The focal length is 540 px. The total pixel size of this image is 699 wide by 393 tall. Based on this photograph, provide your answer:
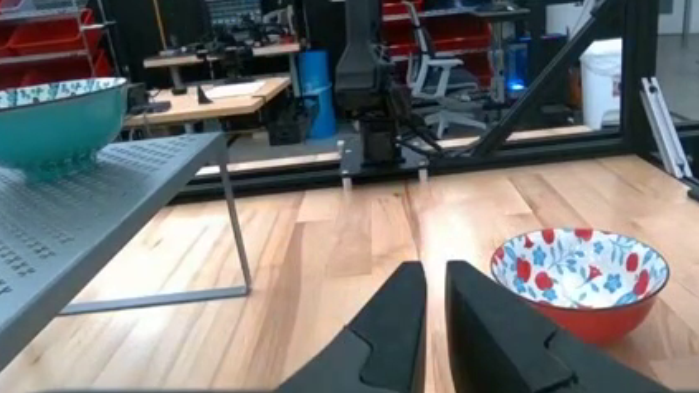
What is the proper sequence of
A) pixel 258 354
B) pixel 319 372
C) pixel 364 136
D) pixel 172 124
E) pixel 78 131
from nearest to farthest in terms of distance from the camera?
pixel 319 372, pixel 78 131, pixel 258 354, pixel 364 136, pixel 172 124

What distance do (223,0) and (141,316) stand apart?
4697 mm

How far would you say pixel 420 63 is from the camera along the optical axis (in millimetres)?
4139

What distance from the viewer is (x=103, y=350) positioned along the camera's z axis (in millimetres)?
457

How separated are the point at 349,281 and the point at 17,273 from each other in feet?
1.026

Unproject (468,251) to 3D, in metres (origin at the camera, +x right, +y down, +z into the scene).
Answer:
(0.120, 0.055, 0.529)

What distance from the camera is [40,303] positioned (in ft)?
0.700

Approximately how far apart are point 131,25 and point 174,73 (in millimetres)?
745

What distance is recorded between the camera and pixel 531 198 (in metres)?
0.626

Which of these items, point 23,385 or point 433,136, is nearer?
point 23,385

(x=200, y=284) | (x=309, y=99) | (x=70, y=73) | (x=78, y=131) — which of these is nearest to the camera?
(x=78, y=131)

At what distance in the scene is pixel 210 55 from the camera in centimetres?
435.2

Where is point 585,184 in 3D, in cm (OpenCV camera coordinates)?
(29.6, -1.5, 64.8)

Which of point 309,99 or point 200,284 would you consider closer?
point 200,284

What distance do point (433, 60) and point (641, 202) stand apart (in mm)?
3546

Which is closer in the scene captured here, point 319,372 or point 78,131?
point 319,372

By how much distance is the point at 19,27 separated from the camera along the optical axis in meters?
4.828

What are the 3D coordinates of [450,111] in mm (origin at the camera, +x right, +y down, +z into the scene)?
(699, -587, 3655)

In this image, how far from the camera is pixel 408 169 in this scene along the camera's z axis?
758mm

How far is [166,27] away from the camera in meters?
4.920

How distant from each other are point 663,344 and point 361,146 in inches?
21.79

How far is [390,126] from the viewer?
2.478 feet

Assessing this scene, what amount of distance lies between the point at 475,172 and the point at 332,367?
27.77 inches
